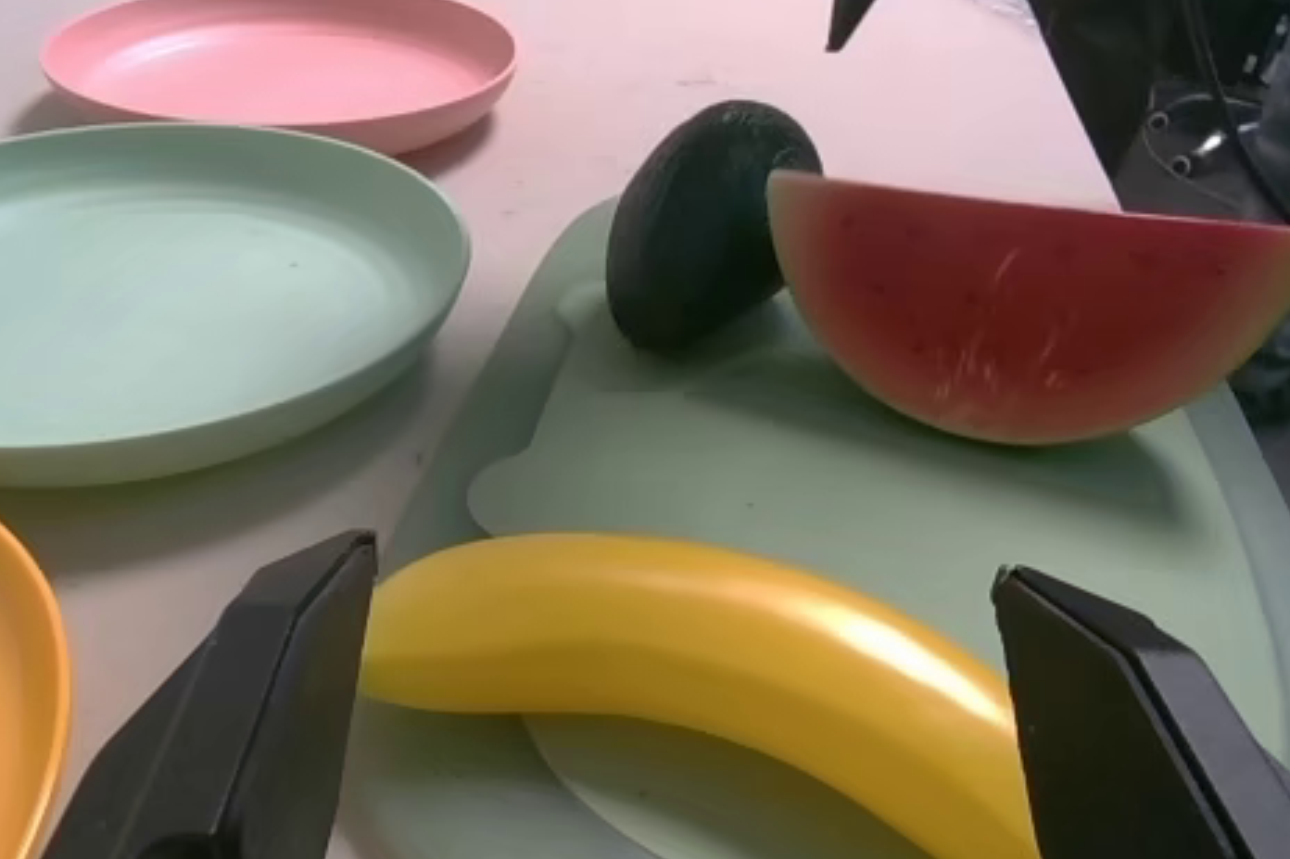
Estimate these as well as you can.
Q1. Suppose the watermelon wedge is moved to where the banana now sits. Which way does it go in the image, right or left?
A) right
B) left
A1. B)

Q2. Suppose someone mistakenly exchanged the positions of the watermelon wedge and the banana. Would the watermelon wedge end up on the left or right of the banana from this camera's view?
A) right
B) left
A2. B)

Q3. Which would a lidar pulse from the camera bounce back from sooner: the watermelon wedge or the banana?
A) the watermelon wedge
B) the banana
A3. B)

